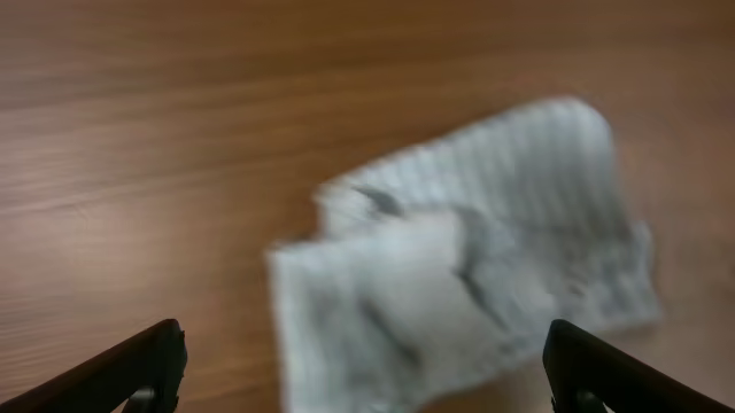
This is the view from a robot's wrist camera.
Please find the distance between the striped fabric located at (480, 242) and the gripper's fingertips. Answer: 5.0 inches
